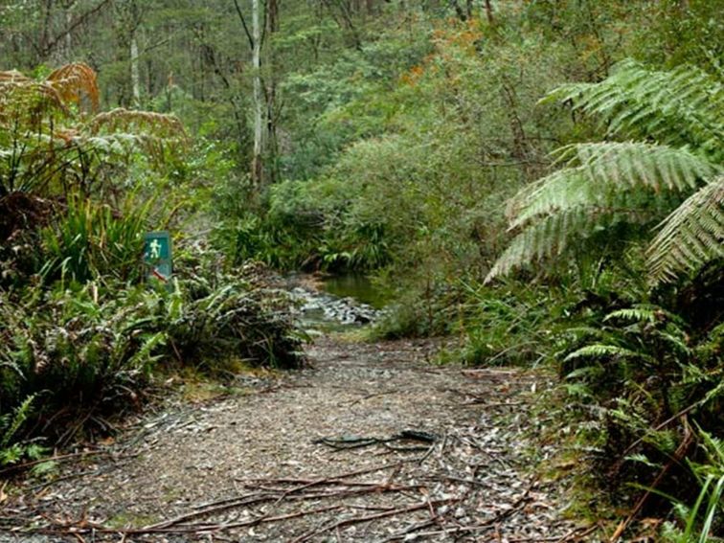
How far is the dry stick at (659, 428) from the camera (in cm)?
255.1
